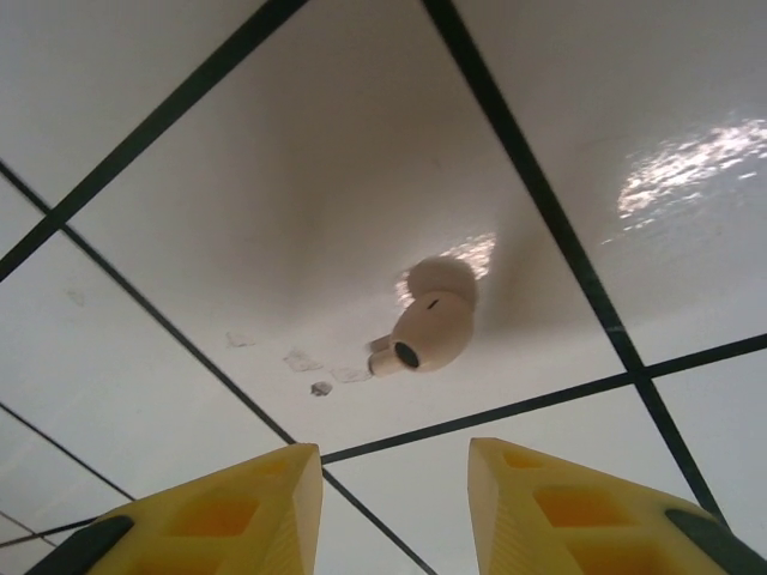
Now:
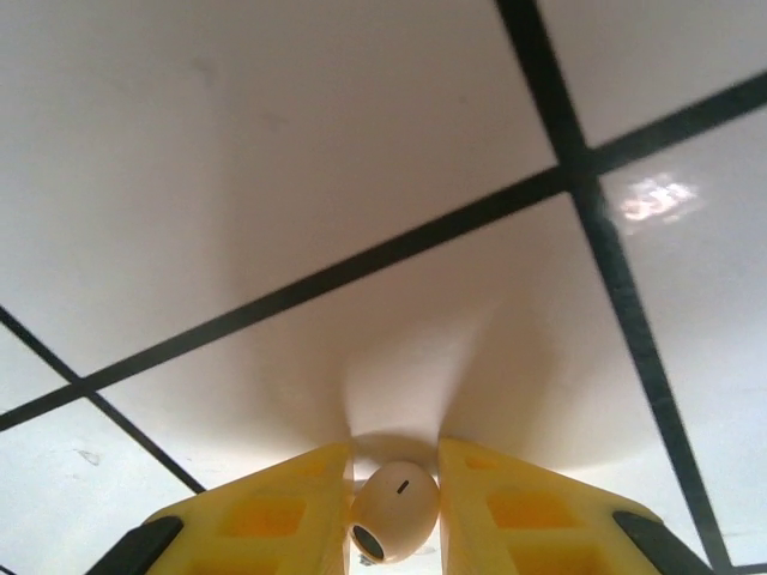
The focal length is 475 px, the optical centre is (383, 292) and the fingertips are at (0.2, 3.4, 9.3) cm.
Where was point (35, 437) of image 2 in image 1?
[30, 280]
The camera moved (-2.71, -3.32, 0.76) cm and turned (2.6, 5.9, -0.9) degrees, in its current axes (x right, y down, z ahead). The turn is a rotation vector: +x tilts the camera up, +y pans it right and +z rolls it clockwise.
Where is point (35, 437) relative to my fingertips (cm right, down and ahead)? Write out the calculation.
In image 1: (30, 280)
Lens distortion: small
Corrected for the turn = (30, 280) rotated by (-2.6, -5.9, 0.9) degrees = (-52, 295)
Disparity in y = 295 - 437 = -142 px
Pixels from centre = 295 - 292 = 3 px
Depth = (focal length * move down - pixels from centre * move ahead) / disparity = (475 * (-3.32) - 3 * 0.76) / (-142) = (-1577 - 2.28) / (-142) = -1579.28 / (-142) = 11.1 cm
Right of the camera = (x - centre x) * depth / focal length = (35 - 383) * 11.1 / 475 = -8.1 cm
Down from the camera = (y - centre y) * depth / focal length = (437 - 292) * 11.1 / 475 = 3.4 cm
Offset = (right, down, depth) - fingertips = (-8.1, 3.4, 11.1) - (0.2, 3.4, 9.3) = (-8.3, 0.0, 1.8) cm
Is that point where the fingertips would close? no
